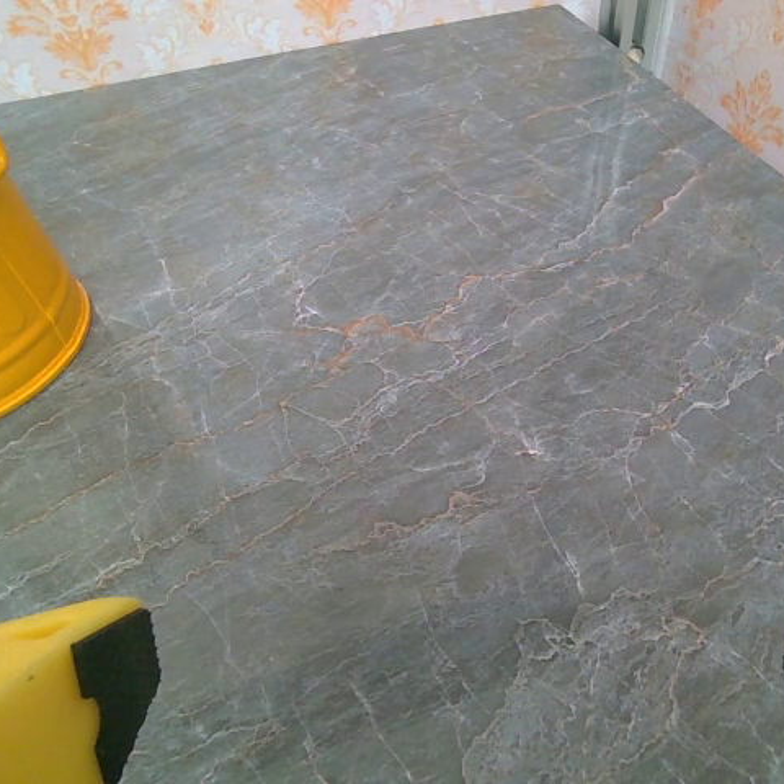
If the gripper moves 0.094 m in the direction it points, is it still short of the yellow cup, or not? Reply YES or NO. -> YES
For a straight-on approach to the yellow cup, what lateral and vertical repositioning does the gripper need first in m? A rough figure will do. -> left 0.15; up 0.01
